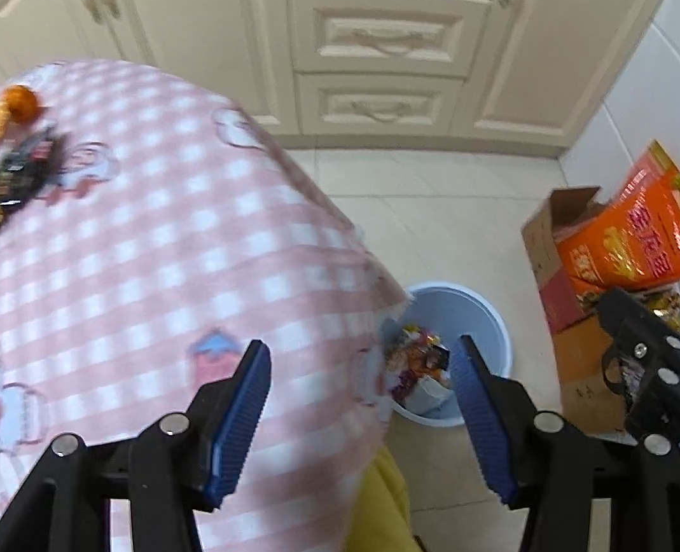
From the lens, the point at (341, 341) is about 18.5 cm away.
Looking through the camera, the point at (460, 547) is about 69.9 cm away.
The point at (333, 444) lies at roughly 15.5 cm from the camera.
